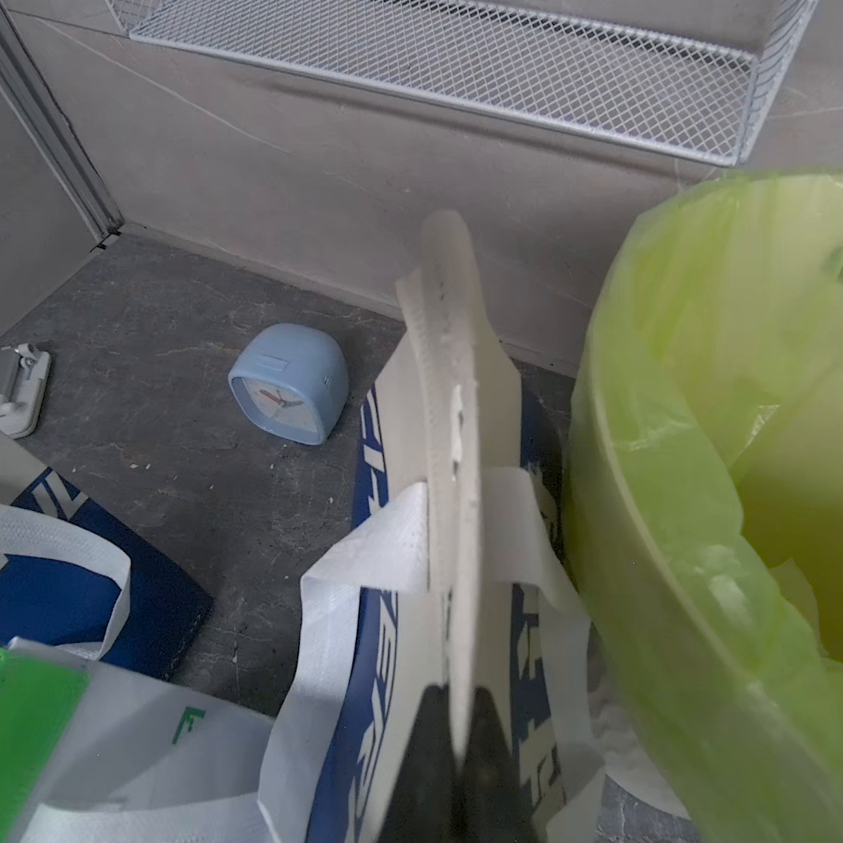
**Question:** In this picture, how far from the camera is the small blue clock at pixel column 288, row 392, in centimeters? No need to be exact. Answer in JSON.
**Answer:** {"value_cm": 44}

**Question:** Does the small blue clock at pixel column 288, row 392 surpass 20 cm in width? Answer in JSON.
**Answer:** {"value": false}

